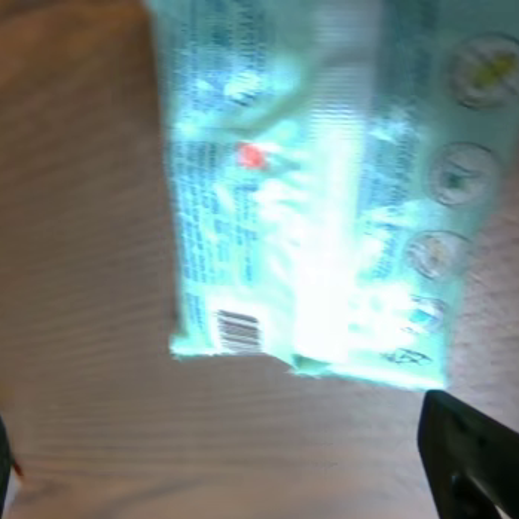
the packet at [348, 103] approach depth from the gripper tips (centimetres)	4.1
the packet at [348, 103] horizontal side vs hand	right
